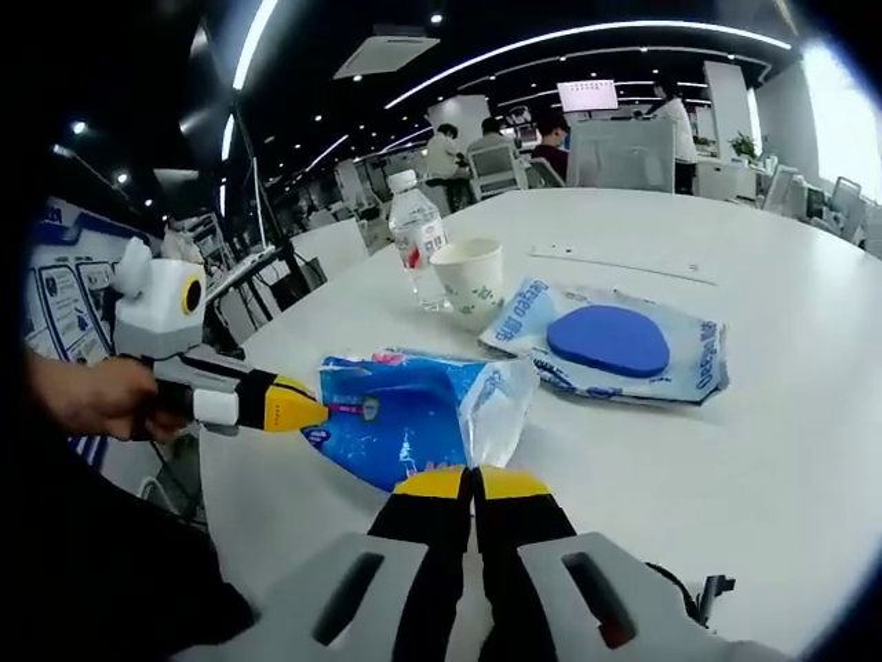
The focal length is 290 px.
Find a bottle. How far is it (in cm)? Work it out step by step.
Pixel: (415, 219)
Edges: (399, 248), (445, 232)
Span in pixels = √((445 − 399)² + (248 − 232)²) = 49 px
True span ≈ 5.8 cm
Depth = focal length × true span ÷ span in pixels = 290 × 5.8 ÷ 49 = 34.3 cm
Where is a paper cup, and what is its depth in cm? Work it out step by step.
Pixel: (466, 265)
Edges: (448, 295), (502, 270)
Span in pixels = √((502 − 448)² + (295 − 270)²) = 60 px
True span ≈ 6.0 cm
Depth = focal length × true span ÷ span in pixels = 290 × 6.0 ÷ 60 = 29.0 cm
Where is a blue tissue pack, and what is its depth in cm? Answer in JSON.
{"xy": [411, 413], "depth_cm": 14.7}
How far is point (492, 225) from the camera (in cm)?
66.2
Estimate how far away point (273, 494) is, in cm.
19.3
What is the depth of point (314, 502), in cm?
18.3
